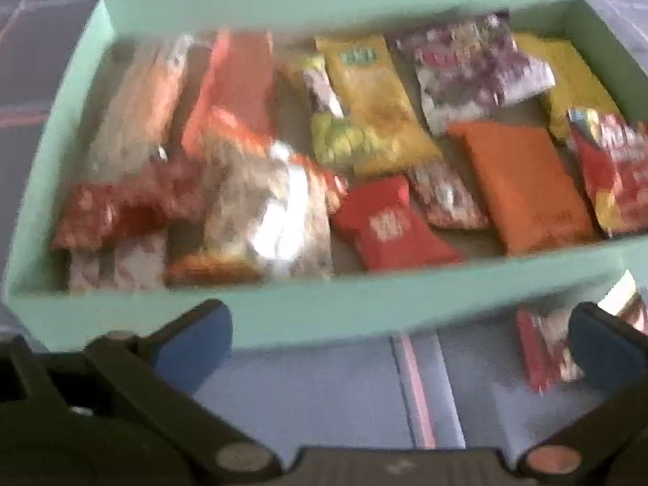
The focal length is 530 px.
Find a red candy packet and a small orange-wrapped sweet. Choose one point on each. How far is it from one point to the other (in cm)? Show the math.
Red candy packet: at (390, 235), depth ≈ 26.0 cm
Small orange-wrapped sweet: at (535, 206), depth ≈ 28.2 cm
Offset in the image plane ≈ 8.0 cm
Depth offset = 28.2 − 26.0 = 2.2 cm
Straight-line distance = √(offset in the image plane² + depth offset²) = √(8.0² + 2.2²) = 8.3 cm
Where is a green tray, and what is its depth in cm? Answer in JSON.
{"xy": [390, 303], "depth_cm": 22.1}
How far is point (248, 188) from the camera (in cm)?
21.9
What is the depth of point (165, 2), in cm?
33.3
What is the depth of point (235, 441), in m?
0.06
